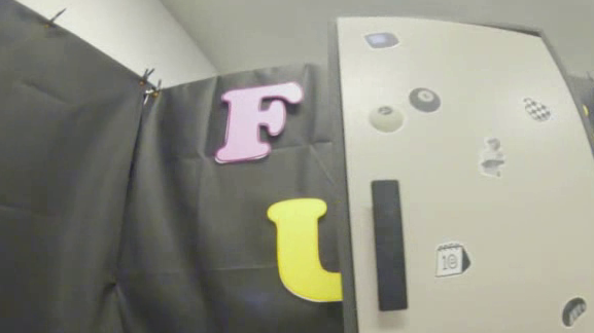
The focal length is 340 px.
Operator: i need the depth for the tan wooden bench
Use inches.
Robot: This photo doesn't show any tan wooden bench.
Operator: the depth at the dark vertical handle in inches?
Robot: From the viewpoint of this photo, the dark vertical handle is 14.9 inches away.
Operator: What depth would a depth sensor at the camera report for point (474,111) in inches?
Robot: Relative to the camera, point (474,111) sits at a depth of 17.3 inches.
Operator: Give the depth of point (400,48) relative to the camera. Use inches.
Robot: Point (400,48) appears at a camera distance of 20.8 inches.
